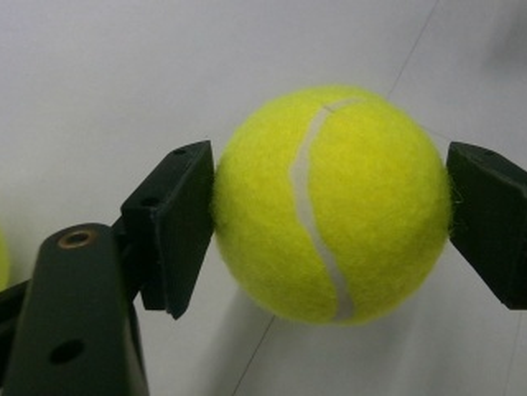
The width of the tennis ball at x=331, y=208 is 0.067 meters.
